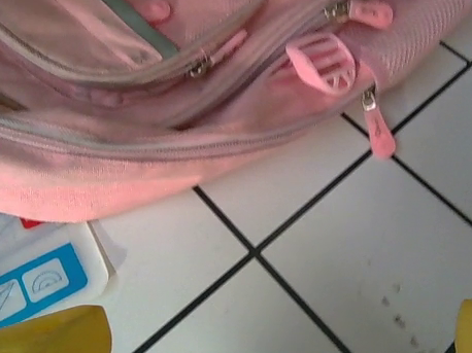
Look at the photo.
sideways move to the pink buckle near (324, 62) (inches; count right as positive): 1.0
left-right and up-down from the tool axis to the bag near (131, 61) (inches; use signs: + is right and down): (-2.8, -1.3)
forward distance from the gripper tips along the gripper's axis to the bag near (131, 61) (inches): 5.4
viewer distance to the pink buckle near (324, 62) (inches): 8.6
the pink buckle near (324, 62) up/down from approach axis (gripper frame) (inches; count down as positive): -1.1
